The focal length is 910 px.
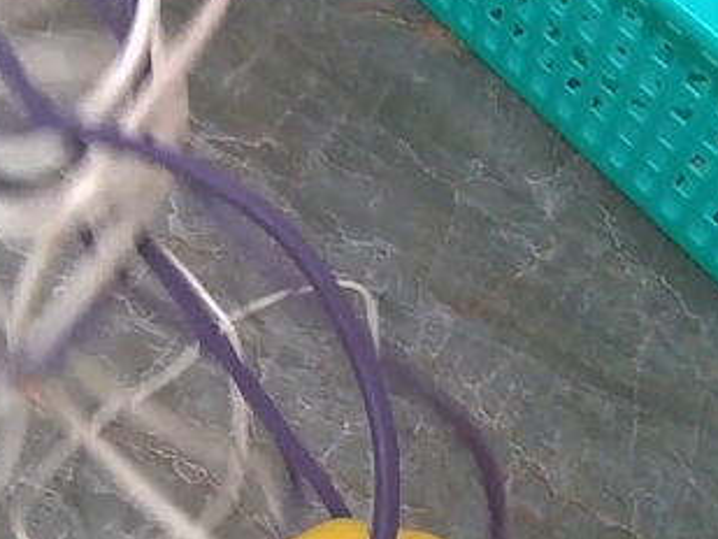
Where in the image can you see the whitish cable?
(112,189)

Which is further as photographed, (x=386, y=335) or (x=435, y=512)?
(x=386, y=335)

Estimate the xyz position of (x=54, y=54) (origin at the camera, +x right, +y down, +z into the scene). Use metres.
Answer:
(-0.091, -0.065, 0.273)

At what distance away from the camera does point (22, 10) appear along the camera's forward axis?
0.916 ft

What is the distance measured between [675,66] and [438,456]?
11.0 centimetres

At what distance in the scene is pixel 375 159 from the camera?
27.1 centimetres

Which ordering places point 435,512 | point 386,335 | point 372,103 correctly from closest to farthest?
point 435,512
point 386,335
point 372,103

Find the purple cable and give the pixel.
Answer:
[235, 358]

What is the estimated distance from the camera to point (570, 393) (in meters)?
0.243

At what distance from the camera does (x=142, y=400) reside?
228 millimetres

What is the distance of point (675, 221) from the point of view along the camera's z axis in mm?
254

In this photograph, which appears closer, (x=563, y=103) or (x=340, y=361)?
(x=340, y=361)

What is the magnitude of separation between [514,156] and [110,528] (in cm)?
15.5

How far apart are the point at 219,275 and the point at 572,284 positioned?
0.326ft

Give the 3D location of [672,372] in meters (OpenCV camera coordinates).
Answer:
(0.087, 0.029, 0.249)

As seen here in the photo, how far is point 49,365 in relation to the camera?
228mm

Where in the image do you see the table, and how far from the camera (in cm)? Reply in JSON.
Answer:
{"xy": [656, 456], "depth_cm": 23.7}

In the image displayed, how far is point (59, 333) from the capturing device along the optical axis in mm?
229

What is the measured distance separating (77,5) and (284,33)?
65 millimetres

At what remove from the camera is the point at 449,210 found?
26.5 centimetres
